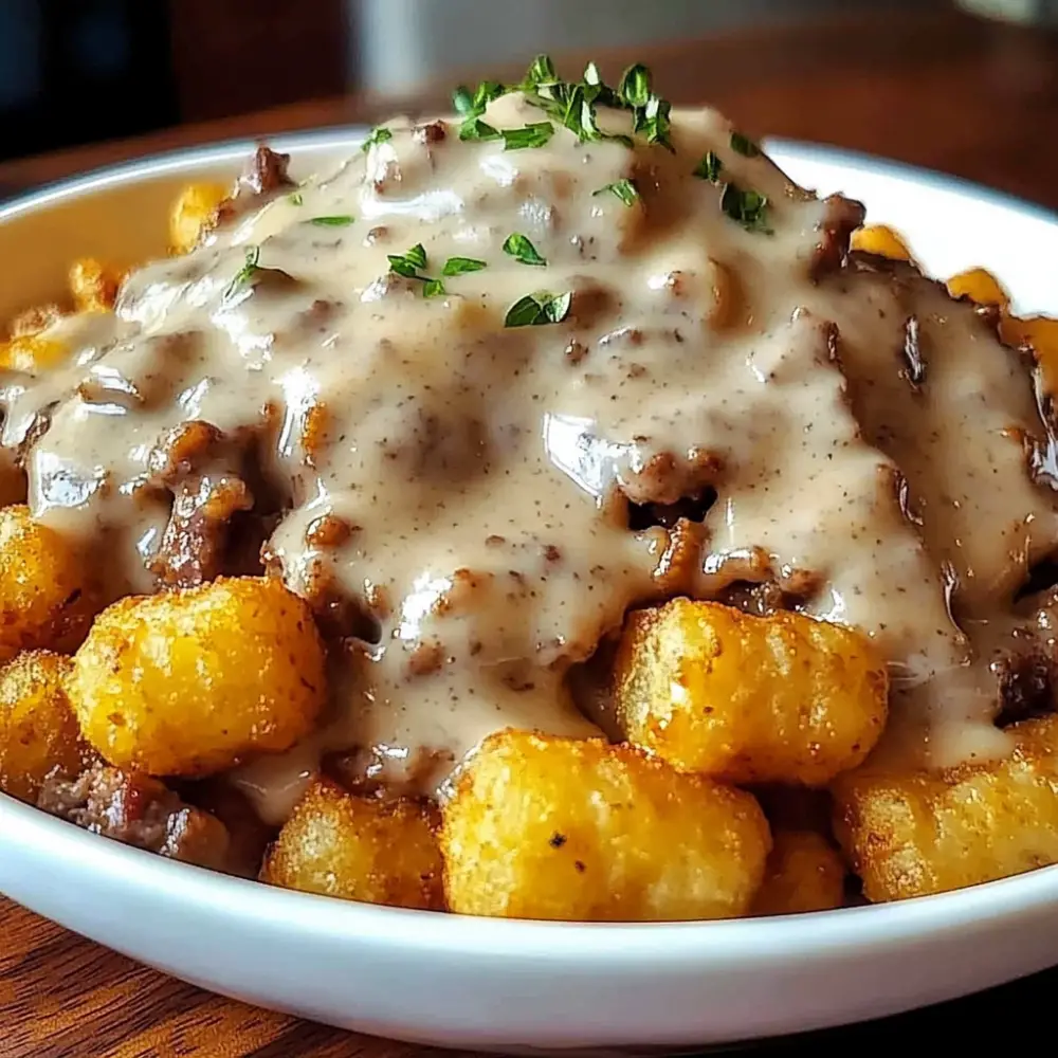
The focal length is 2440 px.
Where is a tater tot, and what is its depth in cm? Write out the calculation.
Pixel: (597, 835)
Endpoints: (444, 819), (768, 851)
Size in pixels = √((768 - 444)² + (851 - 819)²) = 326 px
Physical size ≈ 3.2 cm
Distance = focal length × physical size / size in pixels = 2440 × 3.2 / 326 = 24.0 cm
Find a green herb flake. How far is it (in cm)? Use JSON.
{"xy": [539, 310], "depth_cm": 28.0}
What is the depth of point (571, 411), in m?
0.275
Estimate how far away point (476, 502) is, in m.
0.270
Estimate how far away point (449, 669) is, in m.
0.258
